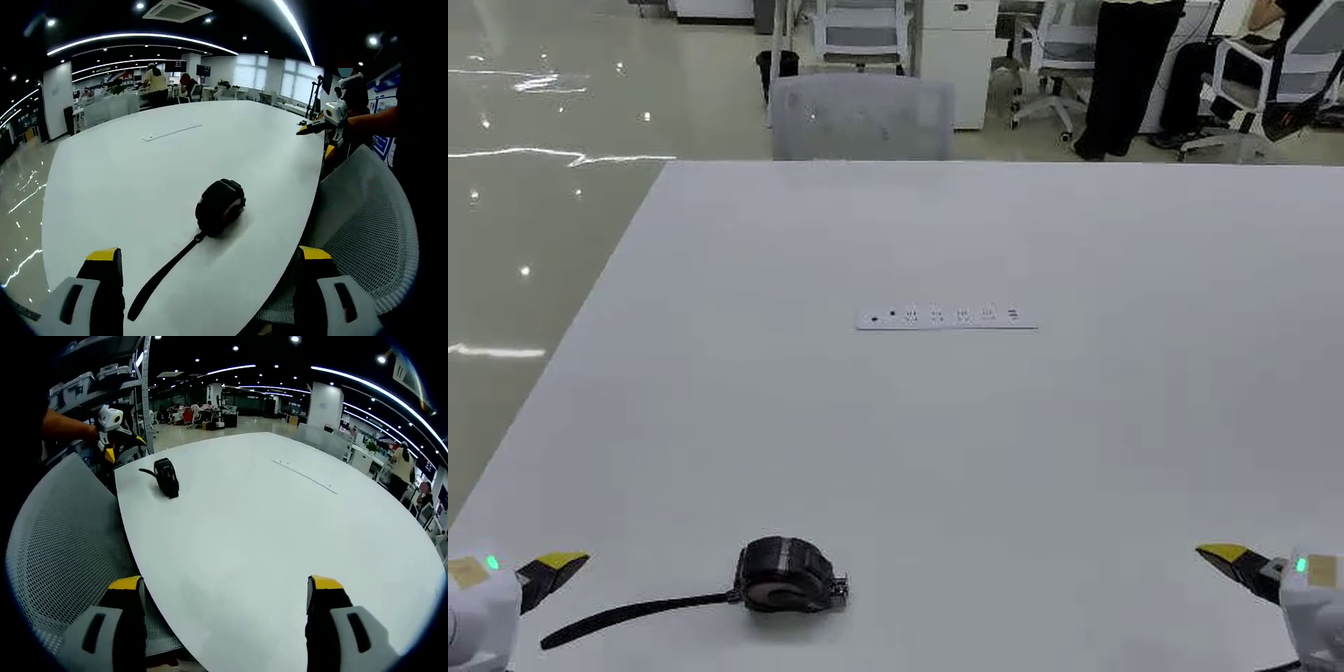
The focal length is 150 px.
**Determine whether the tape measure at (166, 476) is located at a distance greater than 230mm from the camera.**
yes

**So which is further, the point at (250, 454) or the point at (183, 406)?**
point at (183, 406)

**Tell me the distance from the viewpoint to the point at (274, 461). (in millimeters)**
580

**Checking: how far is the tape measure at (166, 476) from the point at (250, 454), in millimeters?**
417

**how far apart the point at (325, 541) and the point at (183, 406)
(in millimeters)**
6087

